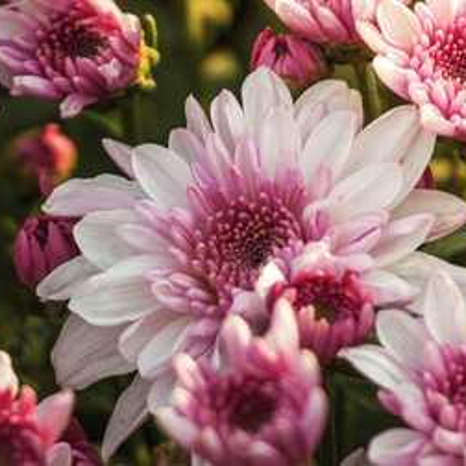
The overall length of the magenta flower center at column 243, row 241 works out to 1.8 cm.
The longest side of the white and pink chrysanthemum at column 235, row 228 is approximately 7.5 cm.
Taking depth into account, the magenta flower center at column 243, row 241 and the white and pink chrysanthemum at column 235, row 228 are 0.3 cm apart.
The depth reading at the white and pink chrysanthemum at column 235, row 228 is 33.1 cm.
